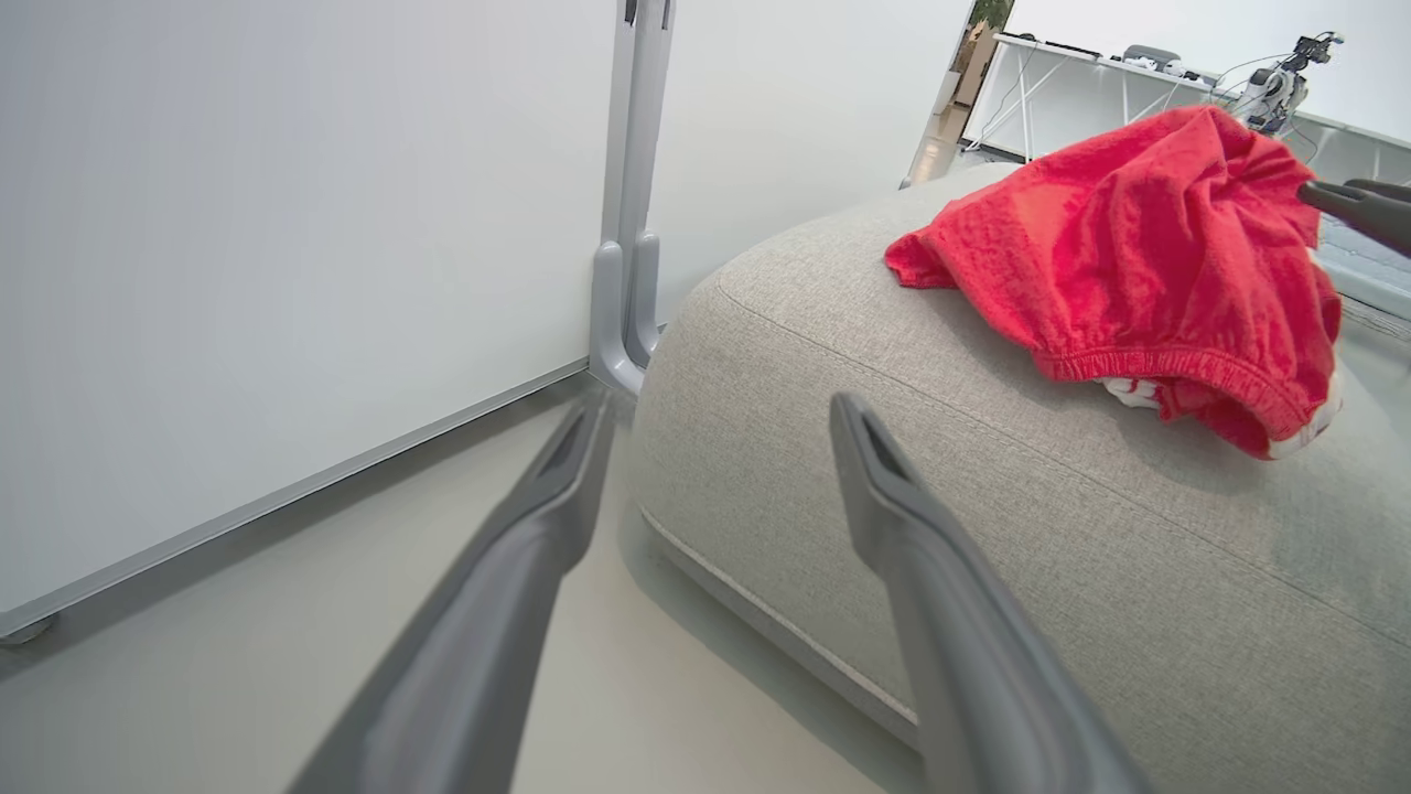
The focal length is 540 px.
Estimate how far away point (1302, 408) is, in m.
0.239
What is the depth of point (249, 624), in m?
0.435
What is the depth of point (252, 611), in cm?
44.4
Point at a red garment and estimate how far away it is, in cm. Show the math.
Location: (1124, 255)
Endpoints: (1086, 379), (1189, 107)
Apparent size = sqrt((1189 - 1086)^2 + (379 - 107)^2) = 291 px
True size ≈ 16.3 cm
Distance from the camera = focal length * true size / apparent size = 540 * 16.3 / 291 = 30.2 cm
